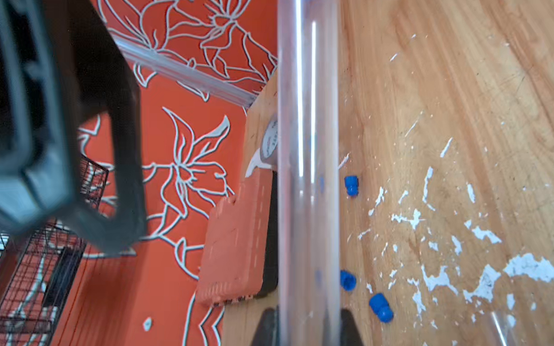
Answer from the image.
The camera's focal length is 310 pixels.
Give me the range from the camera to pixel (243, 220).
[A] 15.5 cm [B] 28.8 cm [C] 53.6 cm [D] 99.5 cm
[C] 53.6 cm
What's the depth of pixel (411, 75) in this frame?
[A] 32.2 cm [B] 15.5 cm
[A] 32.2 cm
How much distance separates the camera from pixel (543, 32)?
[A] 10.3 cm [B] 20.4 cm [C] 40.3 cm
[B] 20.4 cm
How far are pixel (543, 32) and pixel (232, 305) from each other?
[A] 28.6 cm [B] 61.6 cm [C] 132.8 cm
[B] 61.6 cm
Compute the depth of pixel (167, 316) in camera coordinates.
[A] 65.6 cm [B] 102.7 cm [C] 251.3 cm [D] 160.6 cm
[A] 65.6 cm
Any idea how far pixel (167, 316) is from pixel (239, 299)?
[A] 13.4 cm [B] 21.4 cm
[B] 21.4 cm
How far is pixel (232, 305) from me, looking through this camera?
[A] 63.4 cm [B] 124.8 cm
[A] 63.4 cm
